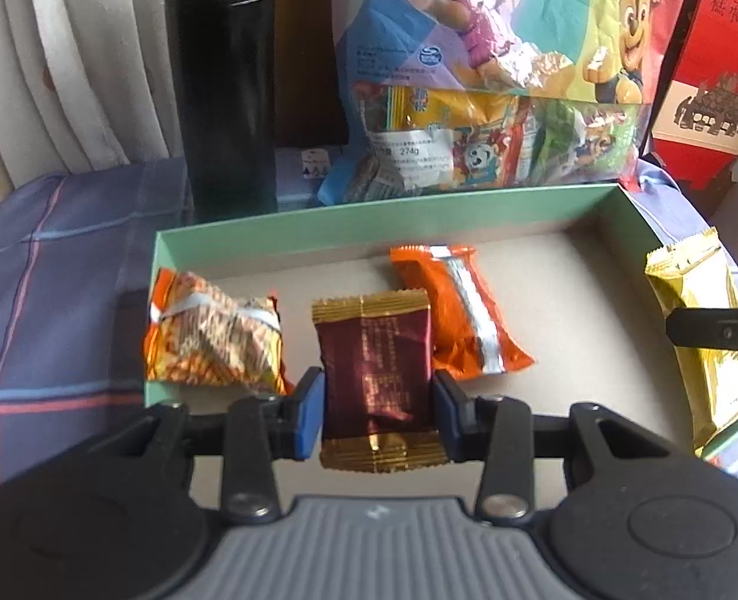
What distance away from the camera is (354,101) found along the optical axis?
0.318 meters

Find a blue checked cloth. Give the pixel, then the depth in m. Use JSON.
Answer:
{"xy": [38, 306], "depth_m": 0.281}

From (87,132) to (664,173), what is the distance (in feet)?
2.216

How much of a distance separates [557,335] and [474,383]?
0.080 metres

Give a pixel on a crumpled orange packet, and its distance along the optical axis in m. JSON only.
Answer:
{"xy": [213, 329], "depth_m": 0.222}

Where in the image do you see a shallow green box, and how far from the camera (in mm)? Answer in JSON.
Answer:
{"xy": [371, 216], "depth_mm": 299}

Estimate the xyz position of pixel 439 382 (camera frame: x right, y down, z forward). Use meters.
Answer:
(0.022, 0.026, 0.135)

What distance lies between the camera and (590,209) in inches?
13.70

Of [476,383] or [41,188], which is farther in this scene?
[41,188]

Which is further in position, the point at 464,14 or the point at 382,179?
the point at 382,179

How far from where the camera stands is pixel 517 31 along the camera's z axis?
0.267 metres

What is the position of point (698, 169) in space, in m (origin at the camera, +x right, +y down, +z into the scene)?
(0.713, -0.269, 0.712)

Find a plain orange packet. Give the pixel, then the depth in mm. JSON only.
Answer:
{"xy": [457, 306], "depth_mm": 283}

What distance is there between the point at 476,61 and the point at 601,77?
12.3 centimetres

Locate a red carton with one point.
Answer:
[736,60]

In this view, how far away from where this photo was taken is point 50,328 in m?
0.271

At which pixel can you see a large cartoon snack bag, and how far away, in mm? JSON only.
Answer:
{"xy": [494, 43], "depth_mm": 270}

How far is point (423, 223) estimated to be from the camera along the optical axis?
0.317 metres

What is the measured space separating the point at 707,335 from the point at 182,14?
0.334m

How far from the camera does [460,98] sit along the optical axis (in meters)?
0.301

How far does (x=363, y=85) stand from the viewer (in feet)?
0.990

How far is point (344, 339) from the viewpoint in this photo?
0.466 ft
